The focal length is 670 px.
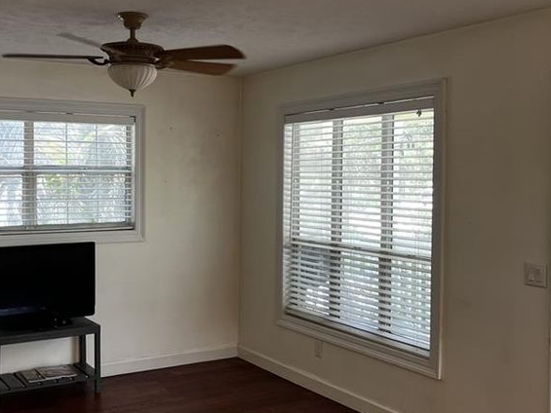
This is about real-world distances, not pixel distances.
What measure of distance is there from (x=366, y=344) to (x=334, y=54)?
6.55 feet

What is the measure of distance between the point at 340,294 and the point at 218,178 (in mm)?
1601

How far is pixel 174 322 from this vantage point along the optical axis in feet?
18.4

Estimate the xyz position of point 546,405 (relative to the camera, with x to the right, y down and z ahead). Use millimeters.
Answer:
(1351, 998, 3478)

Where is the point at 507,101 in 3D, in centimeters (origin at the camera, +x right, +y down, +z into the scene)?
(122, -55, 365)

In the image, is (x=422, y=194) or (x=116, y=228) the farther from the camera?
(x=116, y=228)

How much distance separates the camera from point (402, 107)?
4274 mm

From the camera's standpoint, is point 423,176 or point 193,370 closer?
point 423,176

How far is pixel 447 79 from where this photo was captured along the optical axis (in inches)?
156

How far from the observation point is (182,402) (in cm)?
475

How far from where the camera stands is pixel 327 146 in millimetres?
4920

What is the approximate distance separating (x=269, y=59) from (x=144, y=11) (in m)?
1.69

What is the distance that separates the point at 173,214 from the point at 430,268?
230 cm

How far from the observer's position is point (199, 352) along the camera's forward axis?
5.74m

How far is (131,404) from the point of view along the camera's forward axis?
184 inches

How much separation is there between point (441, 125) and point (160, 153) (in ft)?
7.84

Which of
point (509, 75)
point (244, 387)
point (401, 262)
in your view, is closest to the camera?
point (509, 75)

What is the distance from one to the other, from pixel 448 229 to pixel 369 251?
0.70 m

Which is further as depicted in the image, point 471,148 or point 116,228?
point 116,228

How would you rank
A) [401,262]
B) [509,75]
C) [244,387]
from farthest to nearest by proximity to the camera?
[244,387] → [401,262] → [509,75]

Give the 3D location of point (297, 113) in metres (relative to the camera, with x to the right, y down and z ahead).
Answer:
(0.17, -0.71, 5.15)

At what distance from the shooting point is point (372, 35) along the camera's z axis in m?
4.06

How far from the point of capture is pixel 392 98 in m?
4.32
